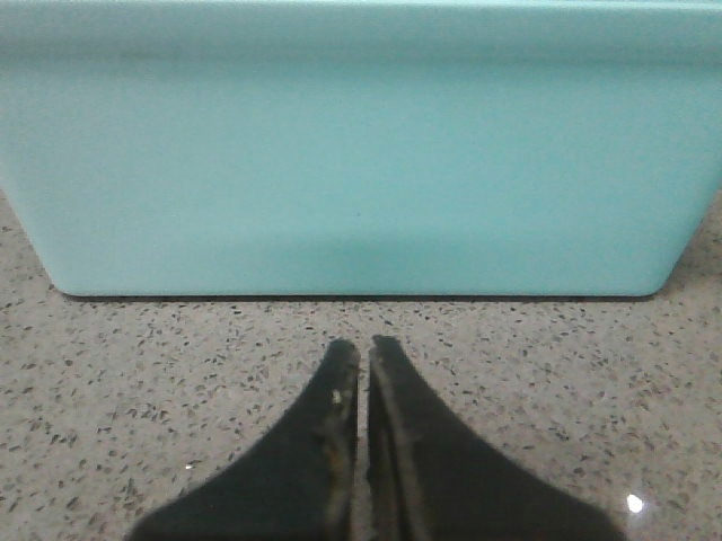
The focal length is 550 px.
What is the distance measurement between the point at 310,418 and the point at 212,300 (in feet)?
0.438

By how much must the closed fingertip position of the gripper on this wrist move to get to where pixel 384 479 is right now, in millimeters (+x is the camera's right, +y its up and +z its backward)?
(4, -2, 31)

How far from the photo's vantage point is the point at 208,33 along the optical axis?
0.135 meters

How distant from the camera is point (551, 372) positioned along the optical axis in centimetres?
18.3

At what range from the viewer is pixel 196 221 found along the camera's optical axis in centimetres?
17.2

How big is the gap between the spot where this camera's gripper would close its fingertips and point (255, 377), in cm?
6.9

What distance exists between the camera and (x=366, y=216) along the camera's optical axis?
0.565ft

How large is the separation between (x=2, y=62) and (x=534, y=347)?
17.6 cm

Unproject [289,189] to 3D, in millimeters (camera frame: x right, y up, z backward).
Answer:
(-22, 17, -165)

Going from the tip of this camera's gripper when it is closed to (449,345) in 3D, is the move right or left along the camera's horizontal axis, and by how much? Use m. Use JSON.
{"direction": "right", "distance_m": 0.030}

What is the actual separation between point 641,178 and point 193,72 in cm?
13.0

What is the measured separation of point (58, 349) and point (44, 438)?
0.113 ft

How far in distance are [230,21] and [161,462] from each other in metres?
0.116

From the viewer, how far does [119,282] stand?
0.622 feet

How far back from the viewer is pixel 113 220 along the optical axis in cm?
17.1

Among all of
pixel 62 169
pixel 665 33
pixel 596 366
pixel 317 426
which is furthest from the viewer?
pixel 596 366

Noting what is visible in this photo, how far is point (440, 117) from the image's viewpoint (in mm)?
151

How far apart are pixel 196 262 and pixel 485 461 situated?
0.443 ft

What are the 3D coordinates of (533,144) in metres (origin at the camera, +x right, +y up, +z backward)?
(0.048, 0.029, -0.157)

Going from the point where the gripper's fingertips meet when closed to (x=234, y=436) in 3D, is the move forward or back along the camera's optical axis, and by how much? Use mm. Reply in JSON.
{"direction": "forward", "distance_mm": 43}

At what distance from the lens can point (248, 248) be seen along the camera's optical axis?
180 millimetres

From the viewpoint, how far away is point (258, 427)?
0.162 m

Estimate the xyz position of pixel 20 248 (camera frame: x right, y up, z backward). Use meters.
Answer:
(-0.137, 0.000, -0.225)

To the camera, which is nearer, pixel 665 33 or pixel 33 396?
pixel 665 33

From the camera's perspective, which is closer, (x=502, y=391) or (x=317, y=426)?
(x=317, y=426)

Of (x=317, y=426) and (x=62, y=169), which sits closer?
(x=317, y=426)

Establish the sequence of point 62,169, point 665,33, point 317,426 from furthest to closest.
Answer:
point 62,169, point 665,33, point 317,426
